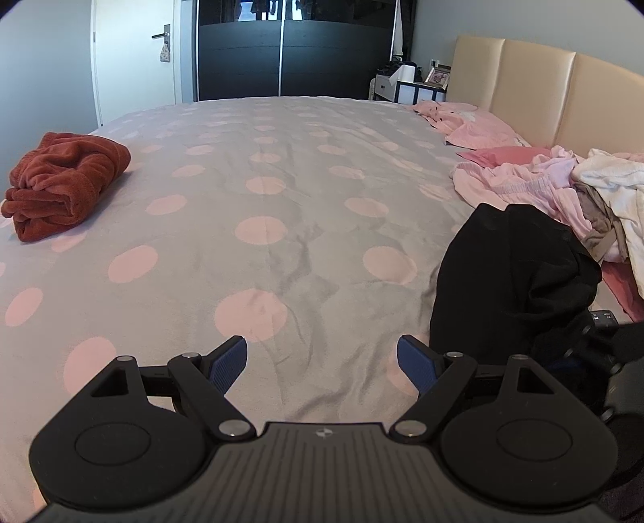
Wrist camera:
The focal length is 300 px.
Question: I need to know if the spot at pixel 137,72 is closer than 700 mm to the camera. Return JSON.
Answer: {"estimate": false}

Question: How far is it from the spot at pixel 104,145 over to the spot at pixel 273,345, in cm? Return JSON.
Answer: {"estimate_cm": 52.0}

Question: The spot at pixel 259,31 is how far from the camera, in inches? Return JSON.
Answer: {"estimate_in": 70.8}

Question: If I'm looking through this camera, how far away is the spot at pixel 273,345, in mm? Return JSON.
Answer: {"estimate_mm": 266}

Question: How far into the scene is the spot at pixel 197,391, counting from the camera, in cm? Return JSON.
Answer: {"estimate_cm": 7.2}

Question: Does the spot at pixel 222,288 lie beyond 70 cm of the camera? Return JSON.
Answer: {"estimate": false}

